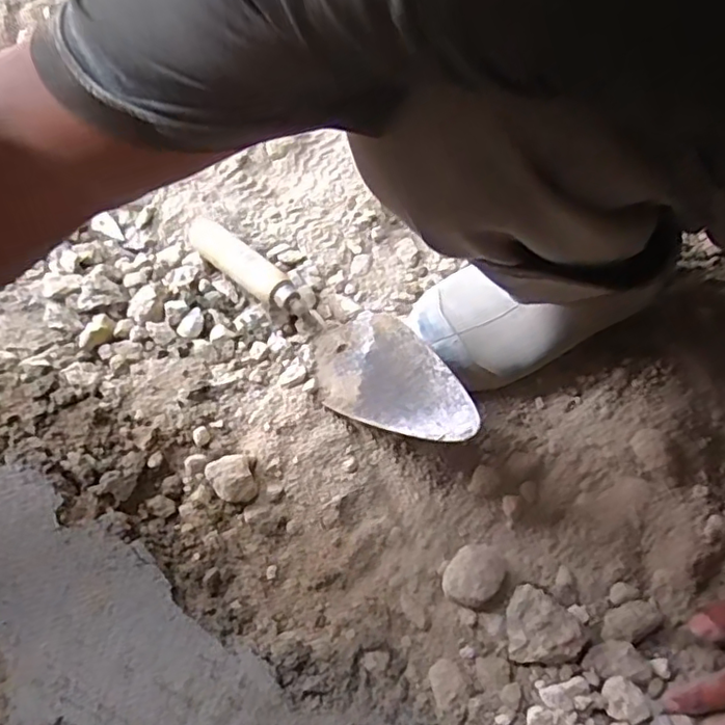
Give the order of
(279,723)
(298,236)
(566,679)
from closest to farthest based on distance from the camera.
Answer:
(279,723)
(566,679)
(298,236)

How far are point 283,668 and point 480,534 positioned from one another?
0.175m

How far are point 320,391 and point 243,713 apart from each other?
0.762ft

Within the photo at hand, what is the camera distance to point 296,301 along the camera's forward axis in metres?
0.531

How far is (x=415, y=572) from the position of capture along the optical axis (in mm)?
464

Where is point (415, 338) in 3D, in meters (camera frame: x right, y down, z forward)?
(0.043, -0.020, 0.509)

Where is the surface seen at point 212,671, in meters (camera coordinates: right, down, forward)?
(-0.091, 0.187, 0.385)

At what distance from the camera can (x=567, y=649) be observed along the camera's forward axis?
416 millimetres

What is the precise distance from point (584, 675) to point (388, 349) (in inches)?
10.53

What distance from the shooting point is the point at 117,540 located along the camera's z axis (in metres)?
0.421

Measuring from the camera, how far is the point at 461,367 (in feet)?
1.669

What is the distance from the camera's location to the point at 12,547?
416 mm

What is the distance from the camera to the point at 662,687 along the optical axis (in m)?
0.414

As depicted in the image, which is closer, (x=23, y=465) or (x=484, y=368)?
(x=23, y=465)

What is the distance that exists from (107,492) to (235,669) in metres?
0.149

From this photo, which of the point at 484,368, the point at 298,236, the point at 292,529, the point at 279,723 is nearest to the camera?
the point at 279,723

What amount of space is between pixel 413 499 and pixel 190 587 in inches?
6.81

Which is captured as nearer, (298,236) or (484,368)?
(484,368)

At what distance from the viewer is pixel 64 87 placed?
22.8 centimetres

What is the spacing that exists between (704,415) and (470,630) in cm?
27.9

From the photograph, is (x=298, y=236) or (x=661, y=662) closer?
(x=661, y=662)

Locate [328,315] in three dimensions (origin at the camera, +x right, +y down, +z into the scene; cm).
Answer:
(-3.1, -4.3, 58.1)

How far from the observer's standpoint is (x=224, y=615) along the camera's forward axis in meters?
0.415
